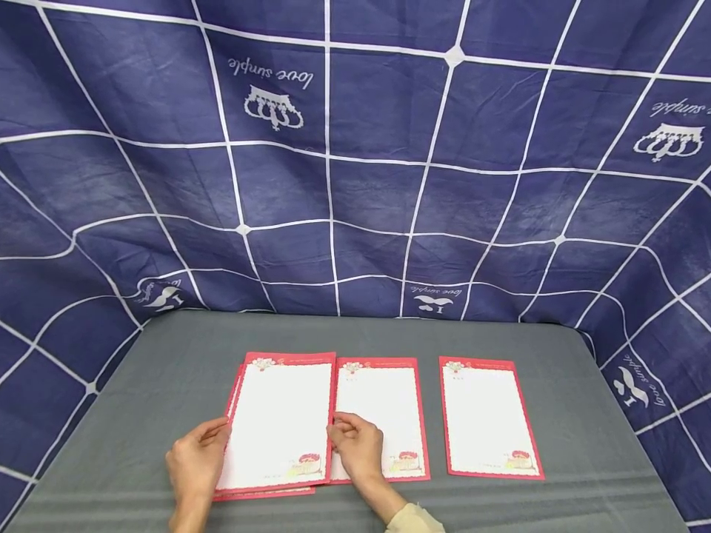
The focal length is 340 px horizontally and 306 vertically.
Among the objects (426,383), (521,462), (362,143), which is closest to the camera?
(362,143)

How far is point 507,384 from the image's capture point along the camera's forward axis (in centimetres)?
67.9

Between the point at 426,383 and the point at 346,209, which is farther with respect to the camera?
the point at 426,383

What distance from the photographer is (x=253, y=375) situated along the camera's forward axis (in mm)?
670

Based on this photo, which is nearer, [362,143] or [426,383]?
[362,143]

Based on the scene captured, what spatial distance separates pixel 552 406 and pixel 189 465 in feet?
2.068

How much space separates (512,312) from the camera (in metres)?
0.801

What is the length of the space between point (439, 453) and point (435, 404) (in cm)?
9.5

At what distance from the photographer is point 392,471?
1.845ft

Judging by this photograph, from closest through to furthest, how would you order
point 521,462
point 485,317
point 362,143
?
point 362,143, point 521,462, point 485,317

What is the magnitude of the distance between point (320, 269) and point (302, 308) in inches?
5.91

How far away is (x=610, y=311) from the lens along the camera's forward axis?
27.40 inches

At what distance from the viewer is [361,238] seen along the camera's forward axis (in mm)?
663

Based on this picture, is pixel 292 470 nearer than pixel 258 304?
Yes

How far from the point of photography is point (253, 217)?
0.612 metres

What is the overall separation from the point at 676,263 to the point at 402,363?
54.7cm

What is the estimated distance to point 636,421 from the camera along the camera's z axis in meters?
0.596

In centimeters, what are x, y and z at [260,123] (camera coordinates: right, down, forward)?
(-13.6, -23.0, 51.9)

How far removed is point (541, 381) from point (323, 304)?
51.5cm

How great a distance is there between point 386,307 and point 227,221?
1.356 ft

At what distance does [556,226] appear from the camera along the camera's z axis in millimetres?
595

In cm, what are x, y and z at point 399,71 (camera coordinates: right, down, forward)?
(5.5, -27.1, 42.3)

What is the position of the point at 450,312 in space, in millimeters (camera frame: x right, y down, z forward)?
(229, 125, 799)
